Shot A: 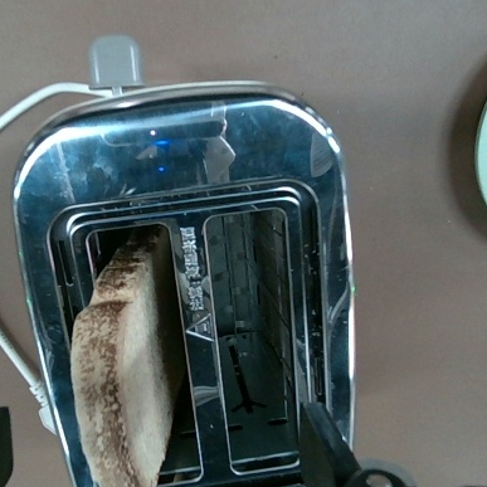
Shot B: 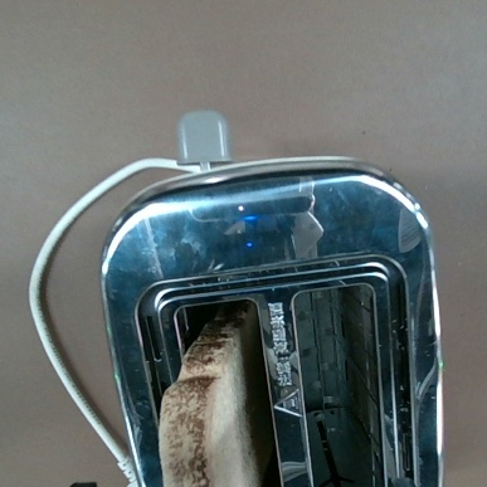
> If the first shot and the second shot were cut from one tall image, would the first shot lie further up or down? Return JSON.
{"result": "down"}
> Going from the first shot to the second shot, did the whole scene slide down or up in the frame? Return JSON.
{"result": "down"}
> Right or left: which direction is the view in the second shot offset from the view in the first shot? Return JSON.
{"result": "left"}
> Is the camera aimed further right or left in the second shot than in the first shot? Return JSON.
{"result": "left"}
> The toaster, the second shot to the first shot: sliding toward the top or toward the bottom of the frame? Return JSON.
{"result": "toward the top"}
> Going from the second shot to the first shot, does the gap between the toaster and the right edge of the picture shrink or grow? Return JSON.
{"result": "grow"}
